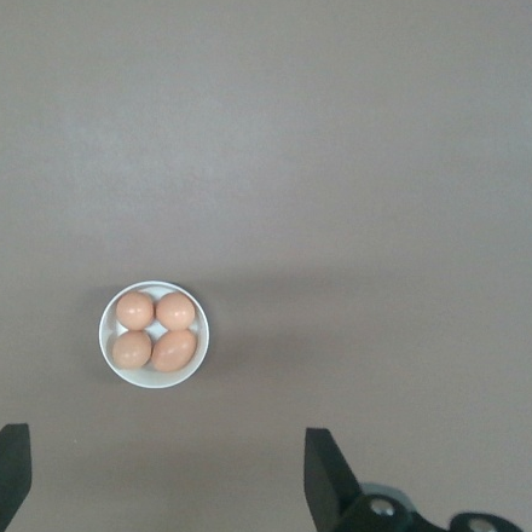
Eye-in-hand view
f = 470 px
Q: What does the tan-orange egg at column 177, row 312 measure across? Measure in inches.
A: Something like 1.7 inches.
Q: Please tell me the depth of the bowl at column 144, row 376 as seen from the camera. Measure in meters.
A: Roughly 0.519 meters from the viewpoint.
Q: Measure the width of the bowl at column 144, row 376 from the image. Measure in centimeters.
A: Maybe 12.0 centimeters.
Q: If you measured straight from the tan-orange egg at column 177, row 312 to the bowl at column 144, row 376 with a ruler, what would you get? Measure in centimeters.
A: About 8.5 centimeters.
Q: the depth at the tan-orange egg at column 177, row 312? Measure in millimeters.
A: The depth is 498 millimeters.
